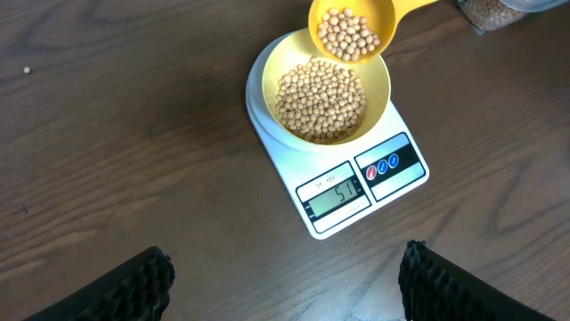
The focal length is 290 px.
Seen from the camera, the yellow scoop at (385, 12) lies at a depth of 20.5 cm.
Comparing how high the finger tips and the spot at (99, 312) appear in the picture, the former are higher.
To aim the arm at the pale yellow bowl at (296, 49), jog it 0.9 cm right and 4.5 cm up.
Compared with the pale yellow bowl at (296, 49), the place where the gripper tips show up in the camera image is lower.
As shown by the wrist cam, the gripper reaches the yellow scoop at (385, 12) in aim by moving up.
